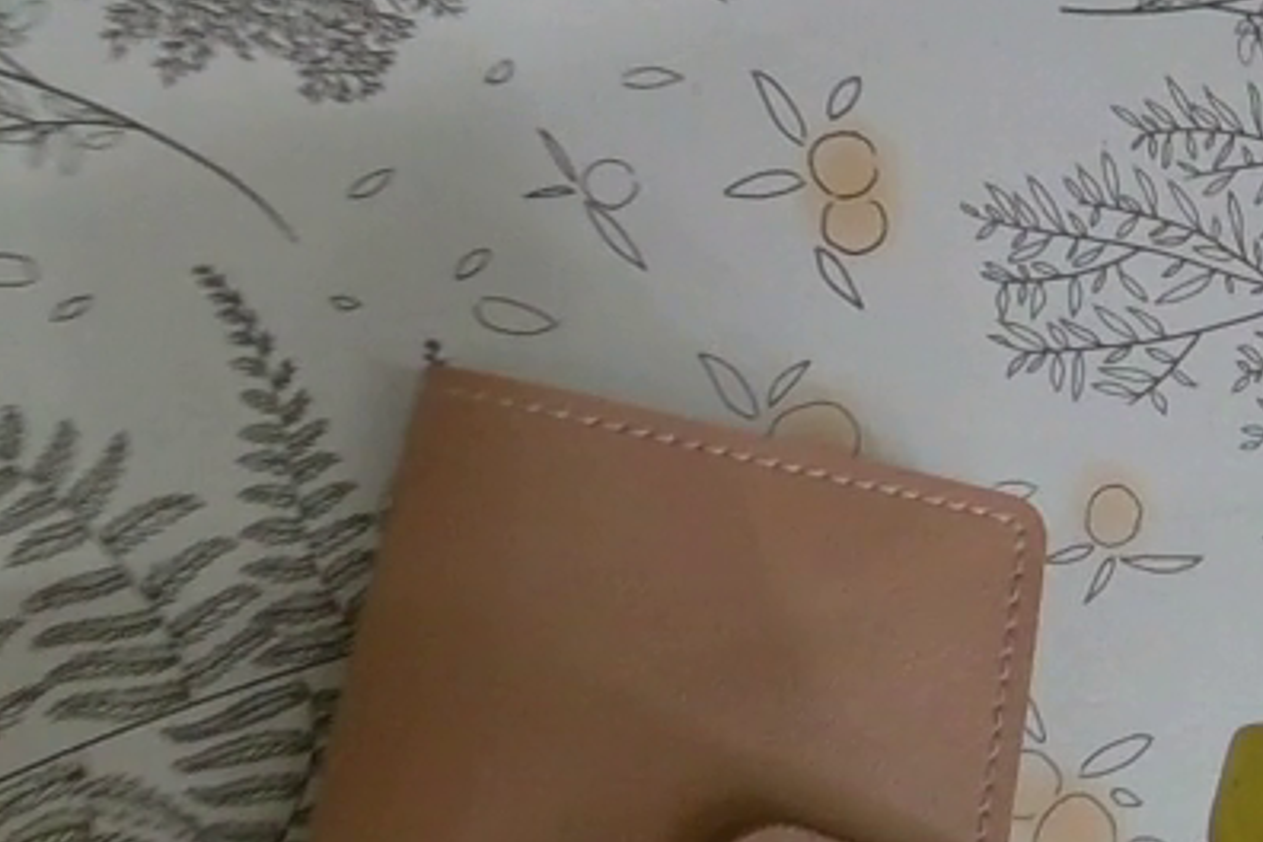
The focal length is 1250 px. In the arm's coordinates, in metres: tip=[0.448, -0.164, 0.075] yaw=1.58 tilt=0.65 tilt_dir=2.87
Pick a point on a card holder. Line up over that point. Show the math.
Card holder: pixel (655, 728)
Where the gripper would land: (521, 735)
Offset right in the picture ~ 0.014 m
Offset up in the picture ~ 0.000 m
Picture right, in the arm's axes = (cos(yaw), sin(yaw)) = (cos(1.58), sin(1.58)) = (-0.009, 1.000)
Picture up, in the arm's axes = (-sin(yaw), cos(yaw)) = (-1.000, -0.009)
Move = offset right * picture right + offset up * picture up = 0.014 * (-0.009, 1.000) + 0.000 * (-1.000, -0.009) = (0.000, 0.014) m
Goal = tip + move = (0.448, -0.164) + (0.000, 0.014) = (0.448, -0.150) m
Distance to move = sqrt(0.000**2 + 0.014**2) = 0.014 m
Lined up to begin with (within 0.02 m)? 0.014 < 0.02, so yes
